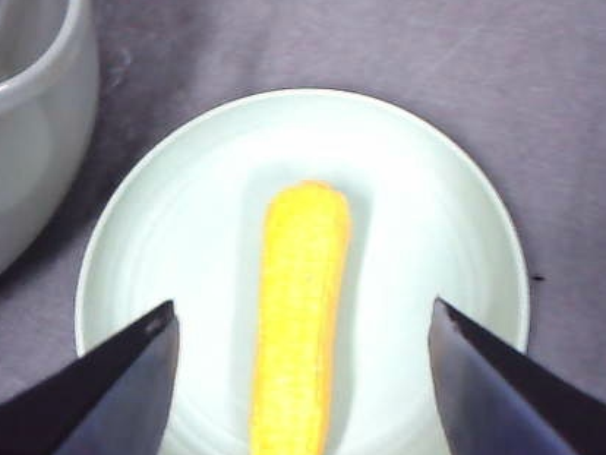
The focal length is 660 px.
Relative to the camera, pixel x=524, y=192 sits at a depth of 32.4 cm.
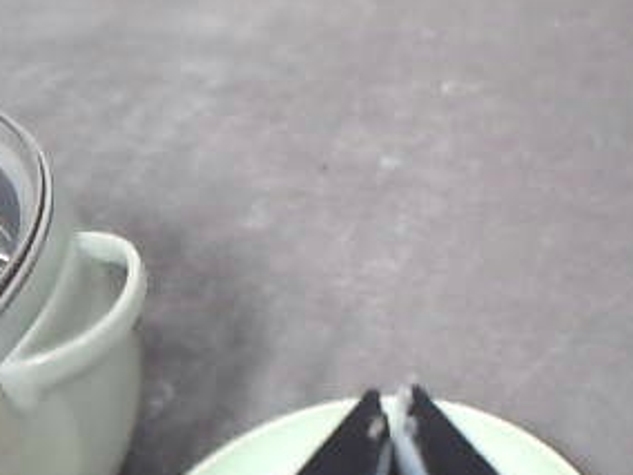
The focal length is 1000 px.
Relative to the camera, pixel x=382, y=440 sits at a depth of 11.2 cm.
